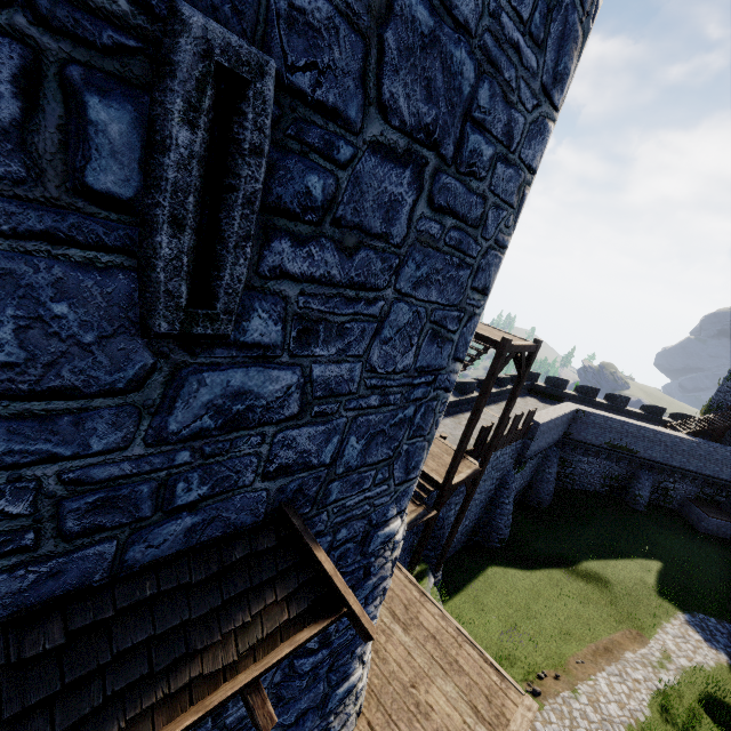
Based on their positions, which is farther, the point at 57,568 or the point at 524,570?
the point at 524,570

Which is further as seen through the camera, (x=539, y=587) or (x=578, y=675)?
(x=539, y=587)

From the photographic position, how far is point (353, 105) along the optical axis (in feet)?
7.89

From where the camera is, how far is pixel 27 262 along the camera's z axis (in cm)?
166

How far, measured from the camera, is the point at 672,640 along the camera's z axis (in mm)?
18344

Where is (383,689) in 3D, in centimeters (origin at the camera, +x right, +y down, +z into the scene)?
(36, 660, 745)

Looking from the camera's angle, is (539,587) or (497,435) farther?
(539,587)

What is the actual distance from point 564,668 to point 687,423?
2858 centimetres

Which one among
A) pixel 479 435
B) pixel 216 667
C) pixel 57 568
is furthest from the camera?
pixel 479 435

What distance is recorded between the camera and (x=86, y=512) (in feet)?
7.59

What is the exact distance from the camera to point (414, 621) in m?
9.02

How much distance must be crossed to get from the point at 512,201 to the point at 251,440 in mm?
3809

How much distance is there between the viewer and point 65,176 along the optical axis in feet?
5.33

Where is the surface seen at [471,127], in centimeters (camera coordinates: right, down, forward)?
(94, -211, 324)

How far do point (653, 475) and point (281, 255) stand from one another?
39155 millimetres

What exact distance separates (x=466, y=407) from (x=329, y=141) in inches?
905

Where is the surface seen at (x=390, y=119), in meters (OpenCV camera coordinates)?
(0.18, -1.78, 2.64)

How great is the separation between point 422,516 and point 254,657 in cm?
1045

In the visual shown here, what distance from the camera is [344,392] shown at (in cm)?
356

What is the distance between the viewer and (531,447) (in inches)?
931

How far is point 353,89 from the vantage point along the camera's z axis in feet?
7.74

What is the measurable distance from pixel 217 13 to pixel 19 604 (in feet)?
11.5

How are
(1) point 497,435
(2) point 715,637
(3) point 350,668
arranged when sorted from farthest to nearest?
(2) point 715,637 → (1) point 497,435 → (3) point 350,668
